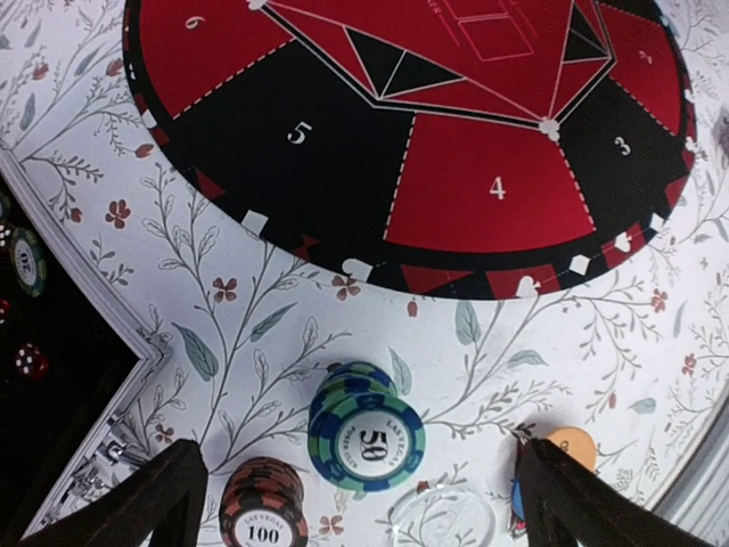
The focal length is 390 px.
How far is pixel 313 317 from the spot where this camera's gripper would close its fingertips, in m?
0.105

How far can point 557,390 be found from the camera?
200 mm

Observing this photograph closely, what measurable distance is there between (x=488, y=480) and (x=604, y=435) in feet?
0.280

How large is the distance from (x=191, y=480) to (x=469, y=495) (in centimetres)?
16.5

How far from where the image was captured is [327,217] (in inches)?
7.73

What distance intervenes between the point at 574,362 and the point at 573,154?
0.426 ft

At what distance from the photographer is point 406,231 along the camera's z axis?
199 millimetres

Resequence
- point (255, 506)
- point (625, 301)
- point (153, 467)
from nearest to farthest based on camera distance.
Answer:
point (153, 467) < point (255, 506) < point (625, 301)

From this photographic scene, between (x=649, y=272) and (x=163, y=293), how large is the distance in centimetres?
30.3

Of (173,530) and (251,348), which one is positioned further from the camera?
(251,348)

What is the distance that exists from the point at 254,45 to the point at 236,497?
24.4cm

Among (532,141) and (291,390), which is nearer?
(291,390)

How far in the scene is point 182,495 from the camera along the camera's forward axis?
7.9 centimetres

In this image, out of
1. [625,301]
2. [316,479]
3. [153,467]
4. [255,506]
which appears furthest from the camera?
[625,301]

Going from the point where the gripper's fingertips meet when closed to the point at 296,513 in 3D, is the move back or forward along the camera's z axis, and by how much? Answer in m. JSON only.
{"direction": "forward", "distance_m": 0.051}

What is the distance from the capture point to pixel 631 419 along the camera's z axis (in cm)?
20.3

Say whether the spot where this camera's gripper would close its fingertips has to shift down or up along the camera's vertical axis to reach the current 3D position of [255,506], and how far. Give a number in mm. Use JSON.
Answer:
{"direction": "down", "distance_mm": 50}

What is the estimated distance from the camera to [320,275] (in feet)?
0.640

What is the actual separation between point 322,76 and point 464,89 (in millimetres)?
85

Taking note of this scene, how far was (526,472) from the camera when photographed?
3.49 inches

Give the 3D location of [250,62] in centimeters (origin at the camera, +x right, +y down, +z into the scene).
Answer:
(-6.6, -12.3, 20.3)

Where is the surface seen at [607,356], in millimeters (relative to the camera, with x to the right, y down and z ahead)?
(154, 55, 206)

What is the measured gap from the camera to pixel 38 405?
6.21 inches

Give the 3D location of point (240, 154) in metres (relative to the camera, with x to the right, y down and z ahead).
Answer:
(-0.065, -0.061, 0.196)

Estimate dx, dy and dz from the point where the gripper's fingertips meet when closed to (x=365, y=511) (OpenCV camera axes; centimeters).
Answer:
(0.2, 8.0, 8.9)

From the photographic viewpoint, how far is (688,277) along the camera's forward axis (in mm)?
220

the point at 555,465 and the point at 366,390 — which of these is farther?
the point at 366,390
